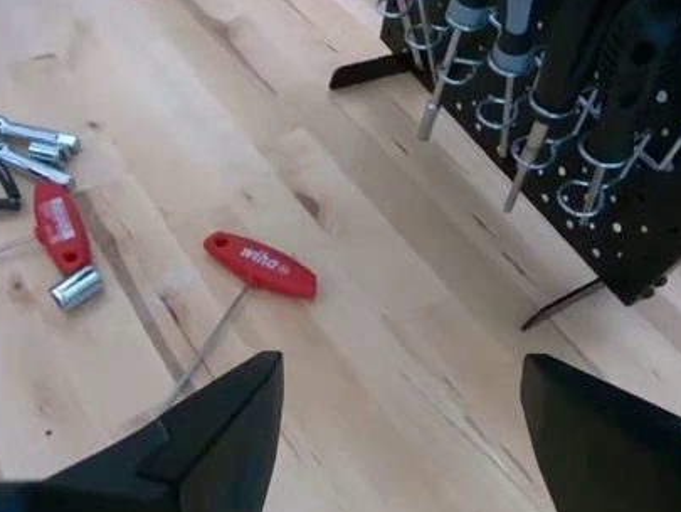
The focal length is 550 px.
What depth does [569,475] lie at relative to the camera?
85 millimetres

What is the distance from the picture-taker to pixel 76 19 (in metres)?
0.484

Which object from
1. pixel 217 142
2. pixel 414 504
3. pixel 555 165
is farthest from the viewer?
pixel 217 142

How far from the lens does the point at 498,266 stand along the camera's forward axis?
1.213 feet

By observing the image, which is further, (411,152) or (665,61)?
(411,152)

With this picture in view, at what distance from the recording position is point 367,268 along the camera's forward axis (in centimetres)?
35.7

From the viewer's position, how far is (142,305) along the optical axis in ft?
1.065

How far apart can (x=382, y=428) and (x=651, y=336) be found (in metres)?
0.195

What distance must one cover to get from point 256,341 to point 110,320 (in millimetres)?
85

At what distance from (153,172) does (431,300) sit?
0.213 m

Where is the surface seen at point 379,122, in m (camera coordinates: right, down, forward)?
(0.032, -0.109, 0.446)

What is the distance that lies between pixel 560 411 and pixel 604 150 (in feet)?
0.705

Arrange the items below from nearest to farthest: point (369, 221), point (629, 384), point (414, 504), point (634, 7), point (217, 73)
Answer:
point (634, 7) < point (414, 504) < point (629, 384) < point (369, 221) < point (217, 73)

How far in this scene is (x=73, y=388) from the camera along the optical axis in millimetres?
291

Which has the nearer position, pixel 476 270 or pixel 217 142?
pixel 476 270

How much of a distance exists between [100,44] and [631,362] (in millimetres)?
477

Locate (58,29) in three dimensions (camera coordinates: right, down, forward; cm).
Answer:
(-24.1, -19.3, 47.3)

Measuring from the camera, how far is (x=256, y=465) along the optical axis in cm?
8.5

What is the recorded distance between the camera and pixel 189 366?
0.998 ft

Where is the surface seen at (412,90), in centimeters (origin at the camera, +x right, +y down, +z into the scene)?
(6.3, -14.4, 47.6)

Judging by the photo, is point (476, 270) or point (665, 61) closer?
point (665, 61)

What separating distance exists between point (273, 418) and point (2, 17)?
523 millimetres

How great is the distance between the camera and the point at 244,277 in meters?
0.336
